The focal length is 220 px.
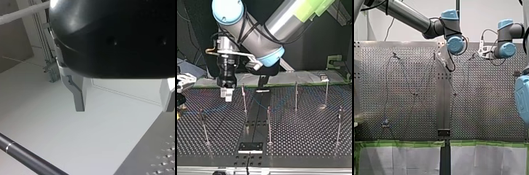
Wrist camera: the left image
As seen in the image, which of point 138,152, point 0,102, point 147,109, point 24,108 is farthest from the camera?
point 0,102

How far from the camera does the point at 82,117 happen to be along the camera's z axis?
163.3cm

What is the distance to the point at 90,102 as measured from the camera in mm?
1774

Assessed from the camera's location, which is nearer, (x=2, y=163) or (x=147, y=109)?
(x=2, y=163)

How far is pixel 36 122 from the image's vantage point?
1690 mm

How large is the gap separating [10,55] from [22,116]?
1.02 meters

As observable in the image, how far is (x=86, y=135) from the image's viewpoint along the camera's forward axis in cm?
147.0

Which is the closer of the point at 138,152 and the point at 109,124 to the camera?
the point at 138,152

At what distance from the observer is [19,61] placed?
2648 mm

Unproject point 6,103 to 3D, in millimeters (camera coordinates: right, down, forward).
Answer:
(-686, 142, 1970)

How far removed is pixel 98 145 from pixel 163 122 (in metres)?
0.96

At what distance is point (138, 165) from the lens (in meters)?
0.38

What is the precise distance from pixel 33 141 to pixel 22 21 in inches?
60.56

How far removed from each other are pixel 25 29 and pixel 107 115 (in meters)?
1.56

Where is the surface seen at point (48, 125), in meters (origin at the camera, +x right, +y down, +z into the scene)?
(-0.280, 0.277, 1.625)

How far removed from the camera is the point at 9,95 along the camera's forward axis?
2083 mm

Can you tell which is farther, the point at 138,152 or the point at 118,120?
the point at 118,120

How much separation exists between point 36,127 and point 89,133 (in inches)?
15.92

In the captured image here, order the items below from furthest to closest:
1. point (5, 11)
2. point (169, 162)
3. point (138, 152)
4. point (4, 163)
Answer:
point (5, 11)
point (4, 163)
point (138, 152)
point (169, 162)

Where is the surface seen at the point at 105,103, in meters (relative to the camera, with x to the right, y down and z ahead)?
(0.140, 0.124, 1.735)

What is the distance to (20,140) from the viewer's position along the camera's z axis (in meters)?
1.55

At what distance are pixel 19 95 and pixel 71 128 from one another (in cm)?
74.0

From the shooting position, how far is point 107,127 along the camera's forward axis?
58.68 inches
